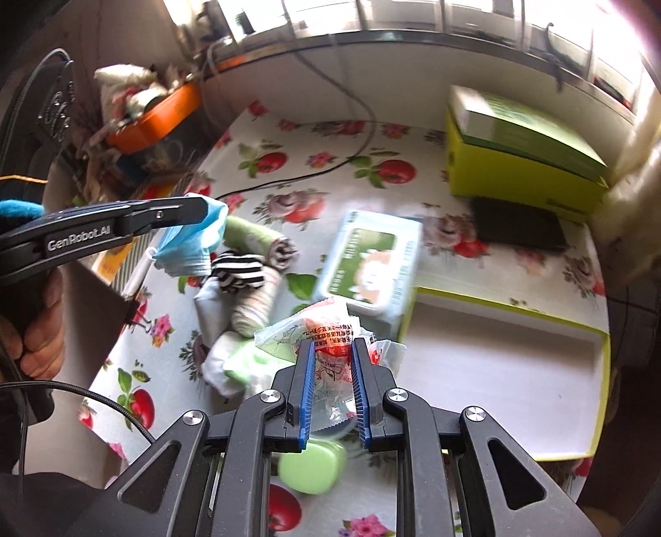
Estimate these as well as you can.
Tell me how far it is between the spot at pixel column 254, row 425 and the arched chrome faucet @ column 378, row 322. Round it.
I don't see any arched chrome faucet in this image.
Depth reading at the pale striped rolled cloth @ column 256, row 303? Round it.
Approximately 27cm.
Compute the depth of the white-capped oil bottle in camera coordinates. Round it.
The camera can't see the white-capped oil bottle from here.
